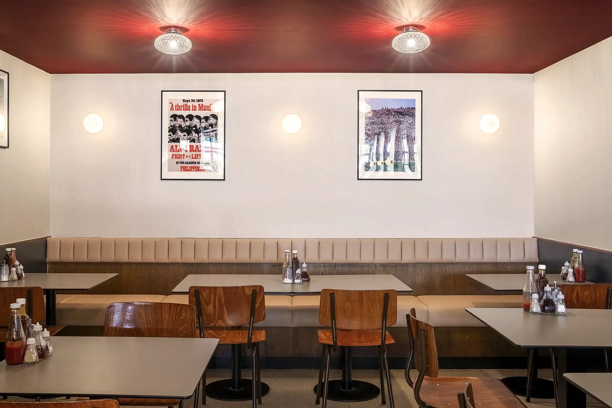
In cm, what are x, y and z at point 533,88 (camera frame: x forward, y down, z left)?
(539, -113, -221)

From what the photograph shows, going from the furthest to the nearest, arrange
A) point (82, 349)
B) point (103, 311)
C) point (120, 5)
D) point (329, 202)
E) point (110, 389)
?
1. point (329, 202)
2. point (103, 311)
3. point (120, 5)
4. point (82, 349)
5. point (110, 389)

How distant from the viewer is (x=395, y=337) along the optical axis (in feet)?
15.5

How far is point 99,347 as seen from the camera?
2.36 meters

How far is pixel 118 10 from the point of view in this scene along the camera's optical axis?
139 inches

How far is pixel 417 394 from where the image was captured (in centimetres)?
256

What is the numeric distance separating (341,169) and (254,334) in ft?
7.01

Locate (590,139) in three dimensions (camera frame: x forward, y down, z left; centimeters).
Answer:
(448, -52, -230)

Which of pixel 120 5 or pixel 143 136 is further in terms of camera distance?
pixel 143 136

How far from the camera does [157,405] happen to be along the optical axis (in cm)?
256

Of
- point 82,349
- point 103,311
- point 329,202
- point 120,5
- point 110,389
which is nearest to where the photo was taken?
point 110,389

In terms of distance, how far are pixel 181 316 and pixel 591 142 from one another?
11.7 ft

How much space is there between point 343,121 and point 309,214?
97 cm

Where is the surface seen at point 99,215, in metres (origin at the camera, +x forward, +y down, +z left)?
(5.27, 0.11, 2.02)

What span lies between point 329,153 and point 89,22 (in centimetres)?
245

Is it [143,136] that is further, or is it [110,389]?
[143,136]

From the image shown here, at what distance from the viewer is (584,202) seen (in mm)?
4564

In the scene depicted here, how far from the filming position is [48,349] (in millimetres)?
2223

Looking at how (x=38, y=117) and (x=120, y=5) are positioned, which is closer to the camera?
(x=120, y=5)

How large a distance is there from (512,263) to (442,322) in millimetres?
1140

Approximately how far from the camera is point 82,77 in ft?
17.2

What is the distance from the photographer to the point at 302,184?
210 inches

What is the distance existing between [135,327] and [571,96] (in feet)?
13.3
